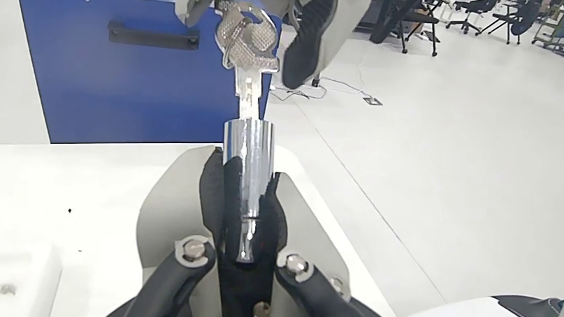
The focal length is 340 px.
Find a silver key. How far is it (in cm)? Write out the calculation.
Position in the image: (248, 42)
Edge pixels: (244, 2), (250, 117)
Apparent size = √((250 - 244)² + (117 - 2)²) = 115 px
Real size ≈ 4.3 cm
Distance from the camera = focal length × real size / apparent size = 340 × 4.3 / 115 = 12.7 cm
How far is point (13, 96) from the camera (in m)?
1.863
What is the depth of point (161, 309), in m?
0.078
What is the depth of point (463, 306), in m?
0.732
